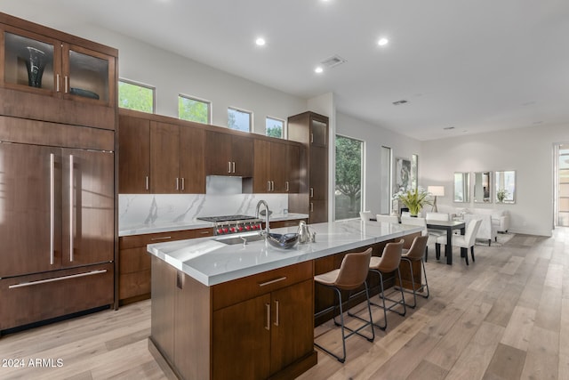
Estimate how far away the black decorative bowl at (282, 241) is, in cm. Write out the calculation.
Edge pixels: (266, 238), (298, 239)
True span ≈ 24.7 cm
Span in the image = √((298 - 266)² + (239 - 238)²) = 32 px
Focal length ≈ 270 px
Depth = focal length × true span / span in the image = 270 × 24.7 / 32 = 208.4 cm
